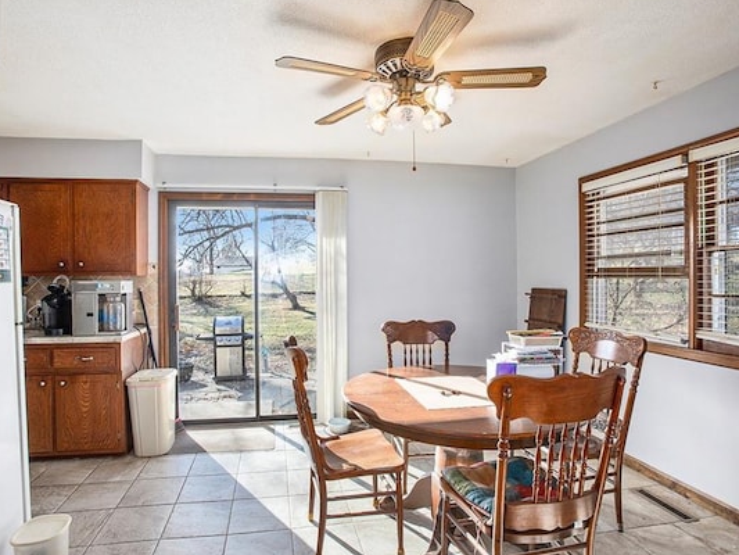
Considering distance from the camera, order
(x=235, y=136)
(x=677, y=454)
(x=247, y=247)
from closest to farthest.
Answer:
(x=677, y=454), (x=235, y=136), (x=247, y=247)

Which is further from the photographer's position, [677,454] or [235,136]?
[235,136]

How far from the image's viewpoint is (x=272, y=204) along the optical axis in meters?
4.00

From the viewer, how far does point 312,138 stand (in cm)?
341

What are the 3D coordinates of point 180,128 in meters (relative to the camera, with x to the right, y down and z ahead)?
(-1.43, -1.13, 3.10)

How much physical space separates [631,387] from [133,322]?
364cm

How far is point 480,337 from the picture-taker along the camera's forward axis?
14.3 ft

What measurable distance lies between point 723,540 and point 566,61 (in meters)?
2.60

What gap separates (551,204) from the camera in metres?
3.96

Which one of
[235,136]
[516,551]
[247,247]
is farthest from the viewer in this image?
[247,247]

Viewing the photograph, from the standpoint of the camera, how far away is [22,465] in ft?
6.26

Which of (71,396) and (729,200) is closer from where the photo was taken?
(729,200)

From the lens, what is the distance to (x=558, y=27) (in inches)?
77.1

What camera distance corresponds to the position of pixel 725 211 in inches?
100

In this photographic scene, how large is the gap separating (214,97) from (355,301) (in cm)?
219

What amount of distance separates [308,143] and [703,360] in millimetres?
3093

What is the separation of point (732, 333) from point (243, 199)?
3.64m

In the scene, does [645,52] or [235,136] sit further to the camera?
[235,136]

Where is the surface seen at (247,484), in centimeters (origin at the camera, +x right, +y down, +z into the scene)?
(-82, 139, 277)

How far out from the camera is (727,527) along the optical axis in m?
2.41

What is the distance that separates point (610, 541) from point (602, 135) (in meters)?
2.72

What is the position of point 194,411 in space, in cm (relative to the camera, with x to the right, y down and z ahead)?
(-166, 127, 387)

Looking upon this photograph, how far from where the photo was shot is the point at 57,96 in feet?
8.12
